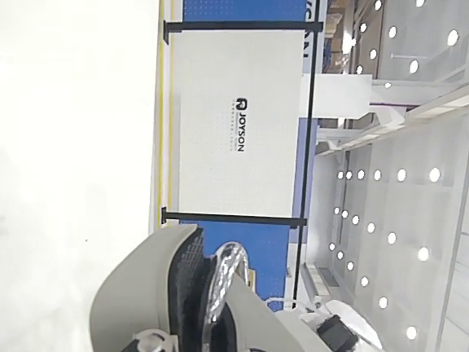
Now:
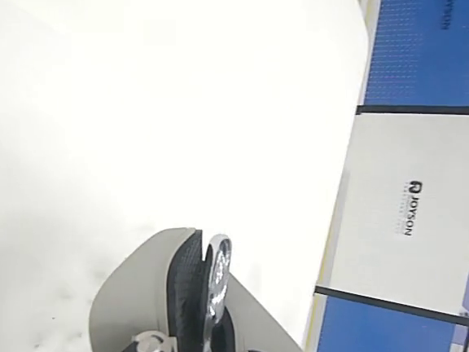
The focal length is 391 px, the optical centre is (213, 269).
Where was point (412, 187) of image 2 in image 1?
[238, 104]
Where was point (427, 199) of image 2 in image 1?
[253, 114]
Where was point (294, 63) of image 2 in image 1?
out of view
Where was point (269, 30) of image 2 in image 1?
out of view
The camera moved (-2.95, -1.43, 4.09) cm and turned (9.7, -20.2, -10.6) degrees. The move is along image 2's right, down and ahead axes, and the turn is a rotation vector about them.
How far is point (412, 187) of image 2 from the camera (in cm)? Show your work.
Match in image 1: (238, 104)
Lens distortion: small
Corrected for the turn = (238, 104) rotated by (-9.7, 20.2, 10.6) degrees = (406, 186)
Shift in x = 406 - 412 = -6 px, too small to triangulate
Depth by eye ≈ 283.8 cm
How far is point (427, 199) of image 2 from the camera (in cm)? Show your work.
Match in image 1: (253, 114)
Lens distortion: small
Corrected for the turn = (253, 114) rotated by (-9.7, 20.2, 10.6) degrees = (422, 197)
Shift in x = 422 - 427 = -5 px, too small to triangulate
Depth by eye ≈ 279.2 cm
